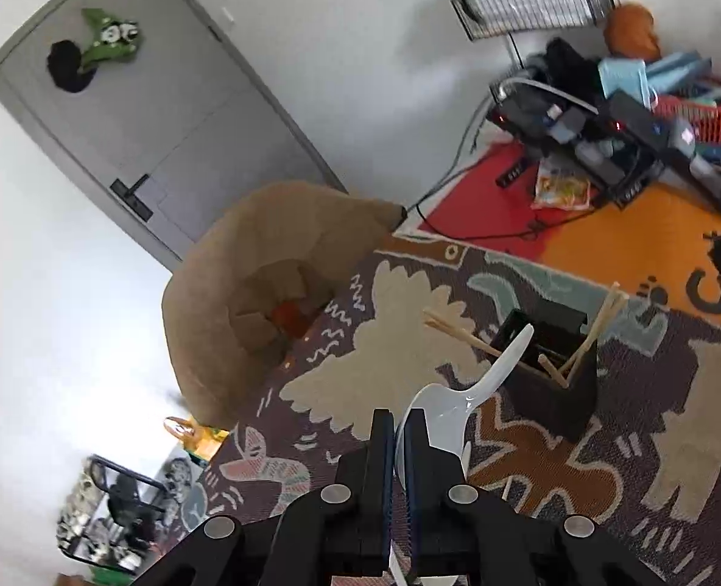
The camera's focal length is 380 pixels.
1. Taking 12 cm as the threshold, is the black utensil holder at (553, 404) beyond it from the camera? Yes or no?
yes
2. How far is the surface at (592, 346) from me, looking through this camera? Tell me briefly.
It's roughly 22.2 cm from the lens.
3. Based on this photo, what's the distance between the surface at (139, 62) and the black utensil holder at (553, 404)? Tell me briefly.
roughly 177.4 cm
